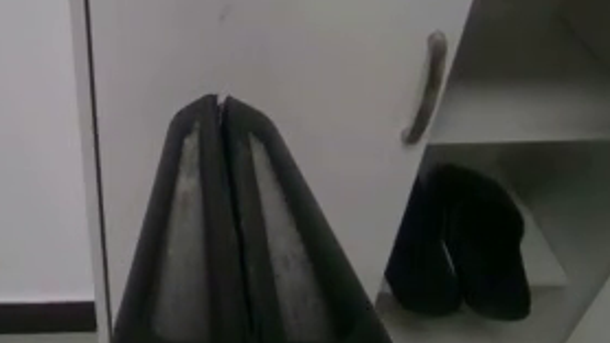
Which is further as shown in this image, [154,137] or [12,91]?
[12,91]

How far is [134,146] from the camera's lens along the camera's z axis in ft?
1.857

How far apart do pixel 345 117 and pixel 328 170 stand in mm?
58

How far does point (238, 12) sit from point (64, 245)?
2.233 ft

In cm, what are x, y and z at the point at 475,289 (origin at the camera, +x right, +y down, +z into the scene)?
(19.4, 13.9, 91.3)

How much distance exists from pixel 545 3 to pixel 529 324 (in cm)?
42.0

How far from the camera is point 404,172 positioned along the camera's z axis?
65.3cm

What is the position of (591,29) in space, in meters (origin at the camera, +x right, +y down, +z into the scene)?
(0.321, -0.164, 0.901)

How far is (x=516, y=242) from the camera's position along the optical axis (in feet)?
3.137

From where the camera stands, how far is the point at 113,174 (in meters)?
0.581

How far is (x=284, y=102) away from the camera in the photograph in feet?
1.870

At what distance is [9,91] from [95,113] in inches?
15.67

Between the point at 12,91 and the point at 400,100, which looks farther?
the point at 12,91

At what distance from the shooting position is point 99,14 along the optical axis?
1.577 ft

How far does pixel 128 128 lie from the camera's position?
1.813 feet

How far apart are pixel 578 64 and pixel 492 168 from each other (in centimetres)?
25.3

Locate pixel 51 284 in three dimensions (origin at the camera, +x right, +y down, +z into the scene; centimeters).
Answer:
(-41.1, 18.5, 111.7)

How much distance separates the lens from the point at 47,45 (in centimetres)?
83.4

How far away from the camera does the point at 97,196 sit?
578mm

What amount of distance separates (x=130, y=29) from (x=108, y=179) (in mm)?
145
